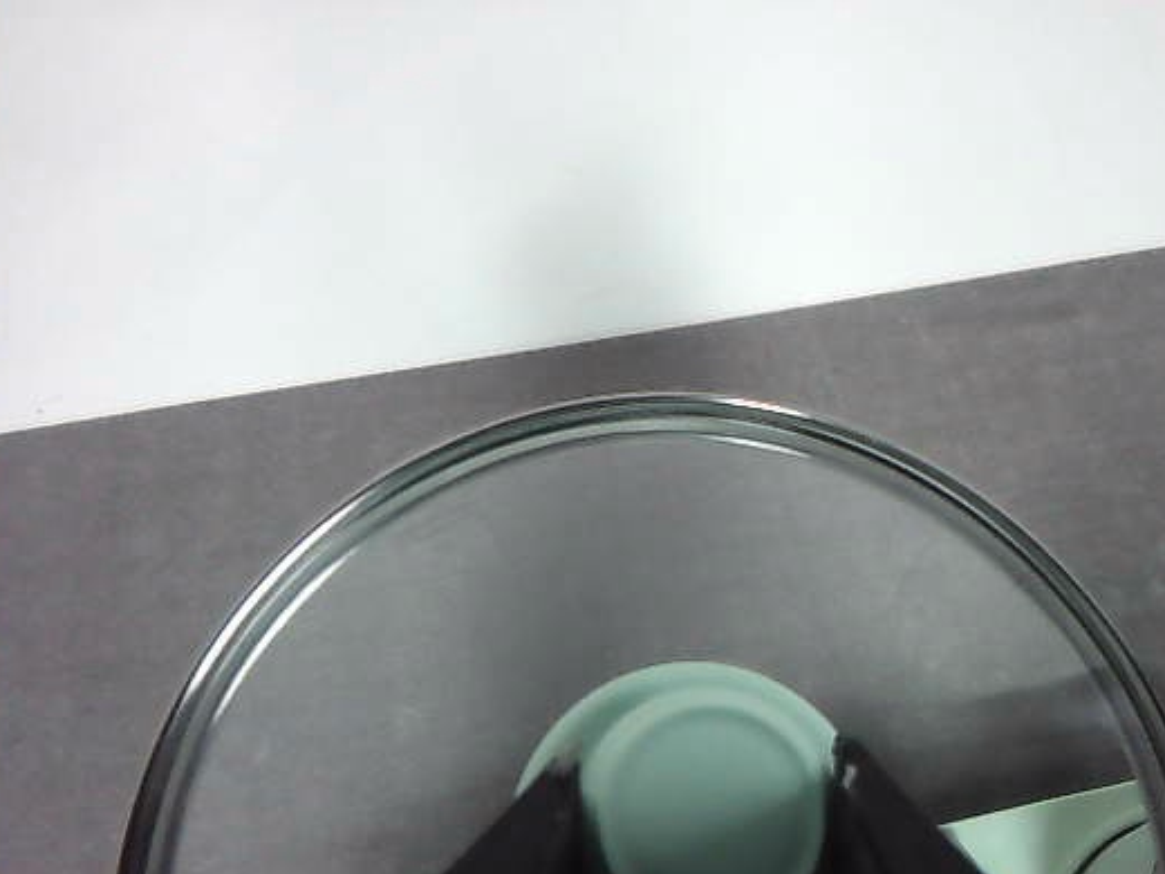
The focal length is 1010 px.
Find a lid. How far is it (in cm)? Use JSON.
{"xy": [310, 828], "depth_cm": 40.8}
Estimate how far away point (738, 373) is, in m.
0.584
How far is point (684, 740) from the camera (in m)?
0.111
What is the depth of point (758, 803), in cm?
10.9
